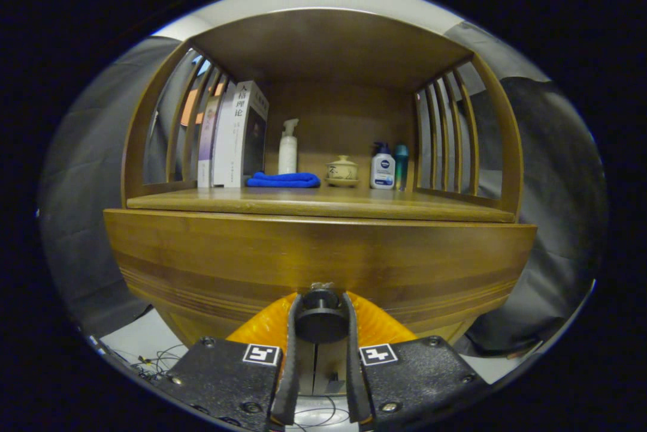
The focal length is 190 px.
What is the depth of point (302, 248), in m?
0.144
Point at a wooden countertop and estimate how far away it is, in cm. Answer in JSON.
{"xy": [356, 207], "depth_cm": 15.6}
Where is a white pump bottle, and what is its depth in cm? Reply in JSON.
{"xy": [287, 147], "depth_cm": 42.8}
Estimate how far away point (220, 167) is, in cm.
32.2
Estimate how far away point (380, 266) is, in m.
0.150
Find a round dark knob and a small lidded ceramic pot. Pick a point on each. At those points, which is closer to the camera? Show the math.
Round dark knob: at (320, 317), depth ≈ 10.0 cm
Small lidded ceramic pot: at (342, 170), depth ≈ 41.5 cm
Comparison: 10.0 < 41.5
Closer: round dark knob
